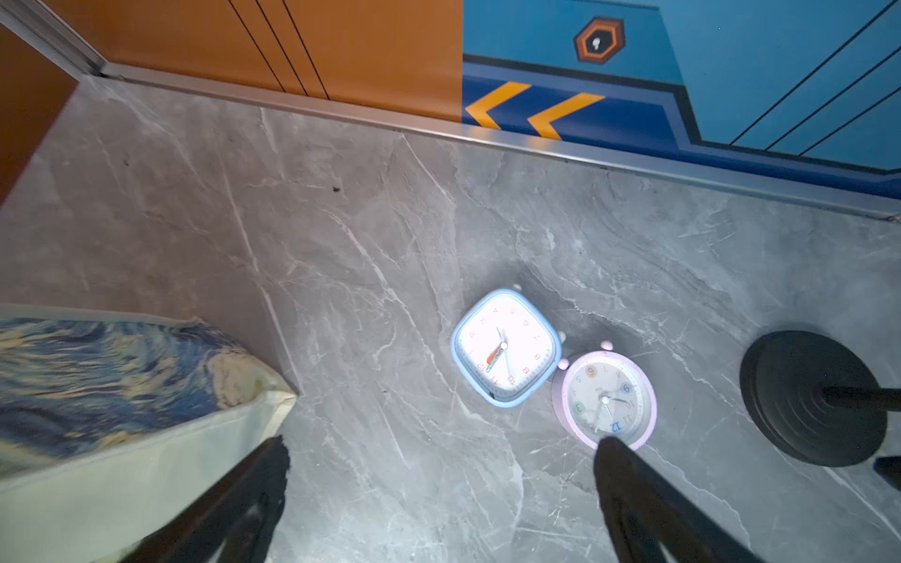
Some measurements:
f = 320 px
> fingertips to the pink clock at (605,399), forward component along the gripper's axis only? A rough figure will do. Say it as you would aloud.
One hundred fifty-two millimetres.
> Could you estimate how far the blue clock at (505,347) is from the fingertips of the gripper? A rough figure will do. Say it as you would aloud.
Two hundred sixteen millimetres.
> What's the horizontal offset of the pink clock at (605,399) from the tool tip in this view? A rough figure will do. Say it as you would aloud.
Right: one hundred fifty millimetres.
